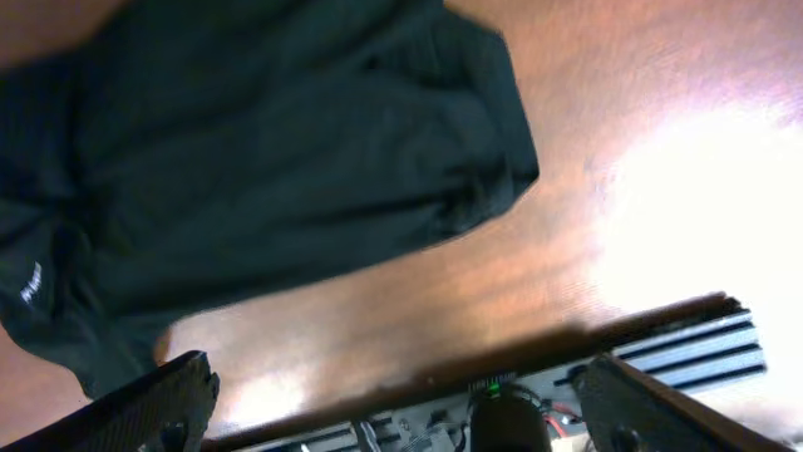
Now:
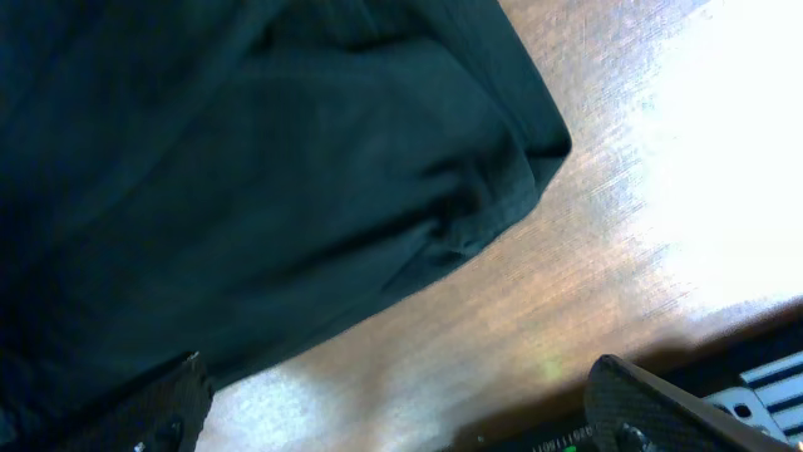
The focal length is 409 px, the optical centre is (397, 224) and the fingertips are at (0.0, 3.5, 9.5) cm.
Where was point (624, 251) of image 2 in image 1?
[557, 254]
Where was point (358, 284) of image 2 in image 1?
[377, 237]
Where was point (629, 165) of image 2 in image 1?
[571, 198]
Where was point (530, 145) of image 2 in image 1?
[514, 169]
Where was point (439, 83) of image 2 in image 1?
[469, 117]
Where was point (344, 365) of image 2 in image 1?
[343, 301]
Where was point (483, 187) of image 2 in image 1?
[481, 189]
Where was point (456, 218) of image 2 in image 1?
[458, 204]
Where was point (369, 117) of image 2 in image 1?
[418, 128]
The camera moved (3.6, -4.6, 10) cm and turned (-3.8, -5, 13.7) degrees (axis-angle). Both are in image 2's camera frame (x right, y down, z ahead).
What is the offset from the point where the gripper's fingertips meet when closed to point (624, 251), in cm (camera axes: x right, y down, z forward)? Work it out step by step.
Match in image 1: (557, 254)
Lens distortion: small
With the camera's turn undone = (557, 254) rotated by (3.8, 5, -13.7) degrees = (599, 183)
Parallax in y = 183 − 251 = -68 px
Pixels from centre = 183 − 224 = -41 px
Depth = (focal length × move down − pixels from centre × move ahead) / parallax = (409 × (-4.6) − (-41) × 10) / (-68) = (-1881.4 − (-410)) / (-68) = -1471.4 / (-68) = 21.6 cm
Right of the camera = (x − centre x) × depth / focal length = (624 − 397) × 21.6 / 409 = 12.0 cm
Down from the camera = (y − centre y) × depth / focal length = (251 − 224) × 21.6 / 409 = 1.4 cm
Offset = (right, down, depth) − fingertips = (12.0, 1.4, 21.6) − (0.0, 3.5, 9.5) = (12.0, -2.1, 12.1) cm
Would closing now pinch that exact spot? no
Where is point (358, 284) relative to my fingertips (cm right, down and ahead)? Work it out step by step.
Match in image 1: (377, 237)
Lens distortion: small
With the camera's turn undone = (377, 237) rotated by (3.8, 5, -13.7) degrees = (413, 210)
Parallax in y = 210 − 284 = -74 px
Pixels from centre = 210 − 224 = -14 px
Depth = (focal length × move down − pixels from centre × move ahead) / parallax = (409 × (-4.6) − (-14) × 10) / (-74) = (-1881.4 − (-140)) / (-74) = -1741.4 / (-74) = 23.5 cm
Right of the camera = (x − centre x) × depth / focal length = (358 − 397) × 23.5 / 409 = -2.2 cm
Down from the camera = (y − centre y) × depth / focal length = (284 − 224) × 23.5 / 409 = 3.4 cm
Offset = (right, down, depth) − fingertips = (-2.2, 3.4, 23.5) − (0.0, 3.5, 9.5) = (-2.2, -0.1, 14.0) cm
Would closing now pinch that exact spot? no
